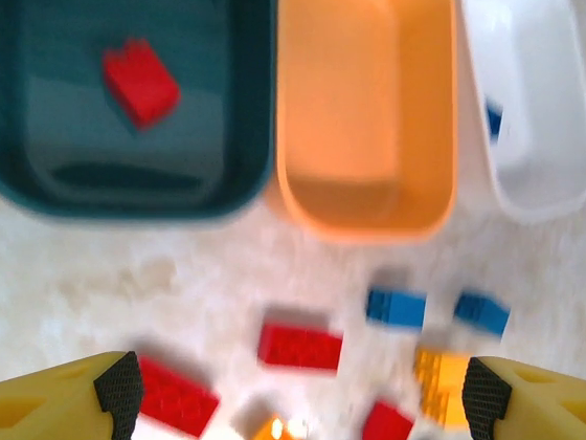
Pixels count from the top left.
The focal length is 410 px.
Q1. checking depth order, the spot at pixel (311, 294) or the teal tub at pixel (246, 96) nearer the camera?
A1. The teal tub at pixel (246, 96)

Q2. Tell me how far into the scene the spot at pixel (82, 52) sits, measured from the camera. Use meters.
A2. 0.279m

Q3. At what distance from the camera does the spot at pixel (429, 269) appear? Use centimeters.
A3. 40.5cm

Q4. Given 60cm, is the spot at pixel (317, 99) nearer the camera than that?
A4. Yes

